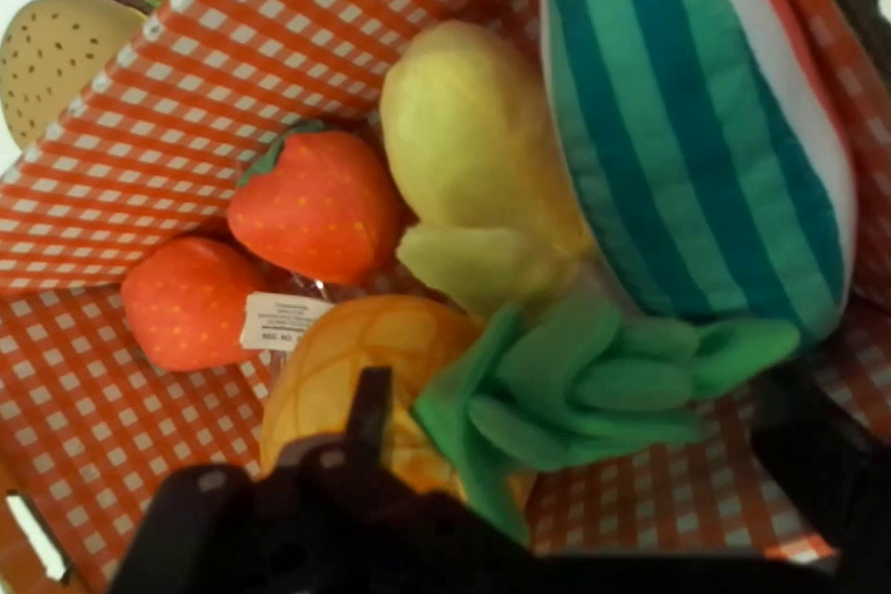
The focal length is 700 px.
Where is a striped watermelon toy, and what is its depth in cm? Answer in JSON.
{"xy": [698, 143], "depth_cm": 13.5}
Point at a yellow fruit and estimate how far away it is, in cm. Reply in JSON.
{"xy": [478, 133], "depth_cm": 18.2}
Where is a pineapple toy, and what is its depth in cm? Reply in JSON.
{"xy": [363, 342], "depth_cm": 18.9}
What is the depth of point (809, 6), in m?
0.131
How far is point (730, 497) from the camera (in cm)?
17.0
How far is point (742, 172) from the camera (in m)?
0.137
